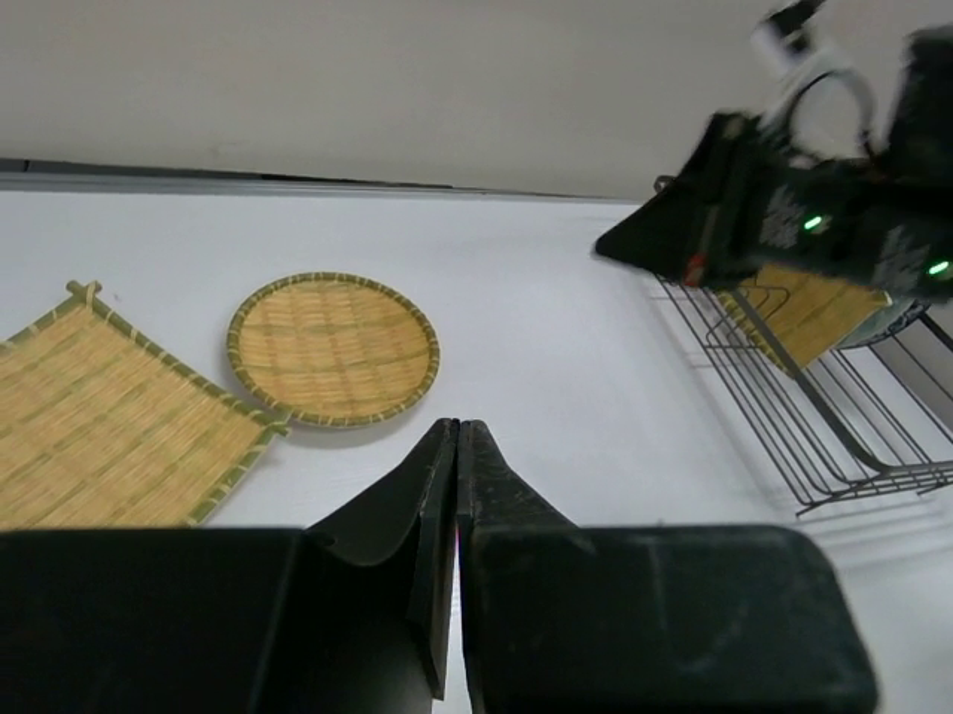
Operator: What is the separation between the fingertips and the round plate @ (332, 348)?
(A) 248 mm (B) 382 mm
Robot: B
